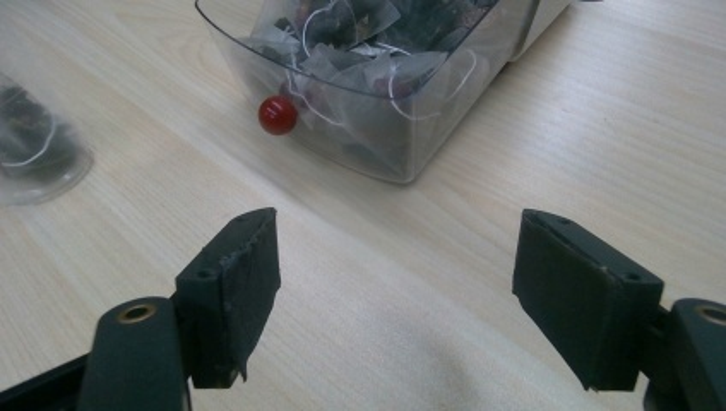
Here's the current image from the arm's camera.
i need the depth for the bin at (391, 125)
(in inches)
5.6 inches.
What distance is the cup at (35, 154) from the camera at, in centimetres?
16.9 centimetres.
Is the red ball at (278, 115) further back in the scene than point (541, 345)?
Yes.
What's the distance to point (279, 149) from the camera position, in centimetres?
19.8 centimetres.
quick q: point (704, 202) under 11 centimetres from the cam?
No.
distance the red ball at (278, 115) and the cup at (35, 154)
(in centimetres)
11.4 centimetres.
